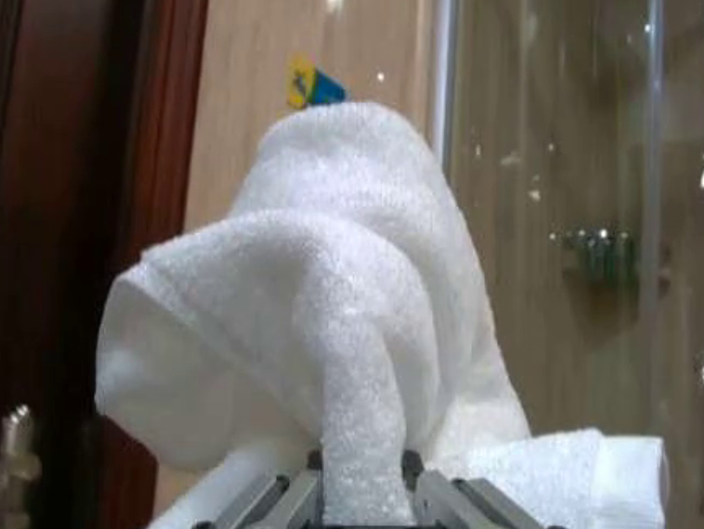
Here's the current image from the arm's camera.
1. i need the depth for the towel located at (329, 303)
Give it in m. Digits only.
0.170
2. Say which is more distant from the camera: the point at (374, 407) or the point at (93, 205).
point at (93, 205)
3. From this vantage point, how far off is the point at (86, 246) in m? Digits only.
0.636
4. I'd like to know the distance between the point at (86, 246) and the towel located at (329, 303). Give it in m. Digits only.
0.563
5. Estimate, in the real 3D scene, the distance from the point at (374, 407) to the point at (93, 205). Give it in m. Digits only.
0.588
